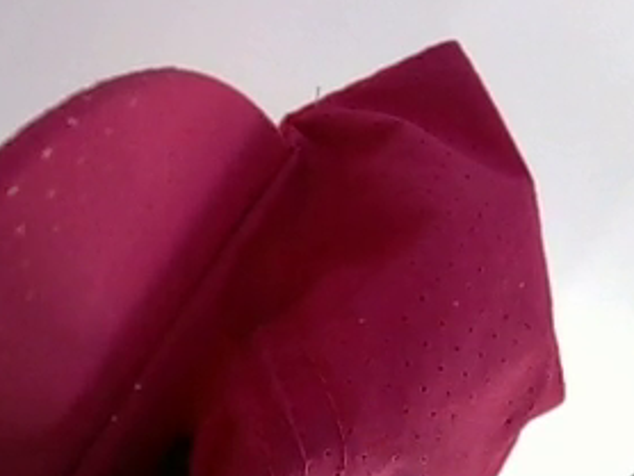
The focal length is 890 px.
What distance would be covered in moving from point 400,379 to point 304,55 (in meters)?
0.19

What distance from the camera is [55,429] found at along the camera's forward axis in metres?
0.10

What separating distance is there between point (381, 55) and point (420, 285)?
19.8cm

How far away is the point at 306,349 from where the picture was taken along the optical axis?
0.409ft

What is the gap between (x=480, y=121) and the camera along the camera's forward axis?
0.482 feet

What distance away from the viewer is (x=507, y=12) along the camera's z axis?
32.9 centimetres

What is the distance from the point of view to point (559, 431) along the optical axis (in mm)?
566

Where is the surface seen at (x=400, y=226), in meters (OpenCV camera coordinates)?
(0.012, -0.001, 0.132)

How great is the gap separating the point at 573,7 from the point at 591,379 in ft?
0.87

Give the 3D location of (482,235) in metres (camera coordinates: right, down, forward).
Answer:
(0.024, 0.000, 0.139)

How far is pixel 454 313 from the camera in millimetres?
136

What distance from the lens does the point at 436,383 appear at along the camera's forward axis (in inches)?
5.30

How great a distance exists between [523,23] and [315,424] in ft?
0.81

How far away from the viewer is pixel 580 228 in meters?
0.43

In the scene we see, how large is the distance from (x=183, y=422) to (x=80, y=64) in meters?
0.18

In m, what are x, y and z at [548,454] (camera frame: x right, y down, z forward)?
(0.148, 0.141, 0.584)

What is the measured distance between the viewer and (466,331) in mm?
137

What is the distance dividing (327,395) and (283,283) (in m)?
0.02
